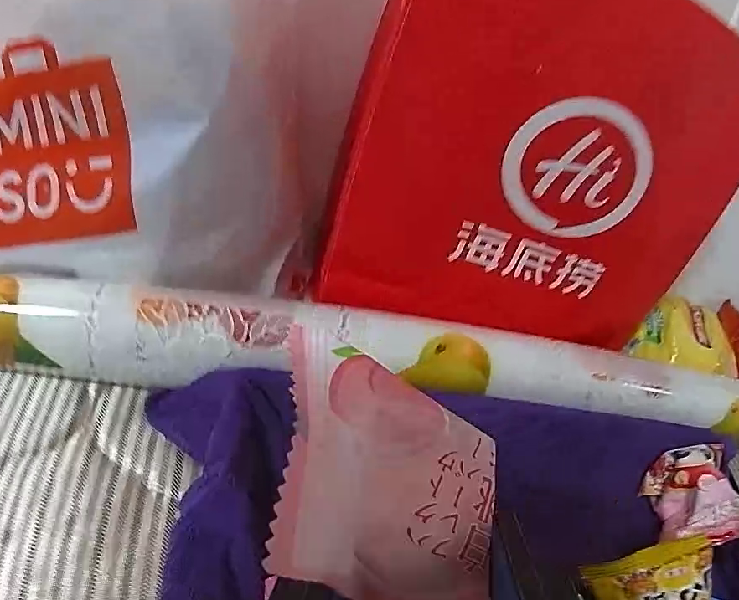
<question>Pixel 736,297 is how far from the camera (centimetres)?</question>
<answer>45.9</answer>
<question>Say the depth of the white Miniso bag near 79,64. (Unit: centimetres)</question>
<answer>17.4</answer>
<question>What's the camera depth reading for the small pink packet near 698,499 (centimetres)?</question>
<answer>22.9</answer>
